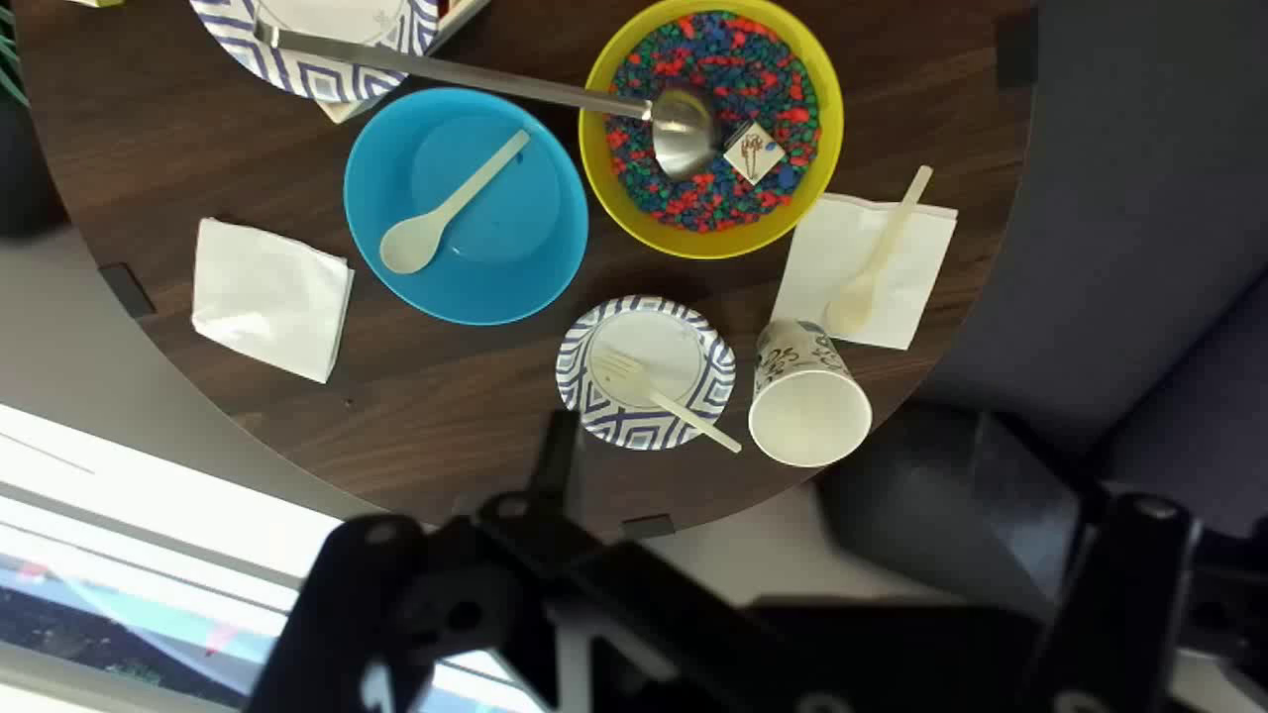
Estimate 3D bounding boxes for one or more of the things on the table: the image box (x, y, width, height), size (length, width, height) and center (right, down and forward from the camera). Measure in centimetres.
1. paper cup: [749, 320, 123, 147], [8.5, 8.3, 11.2], [13.4, 1.9, 58.7] cm

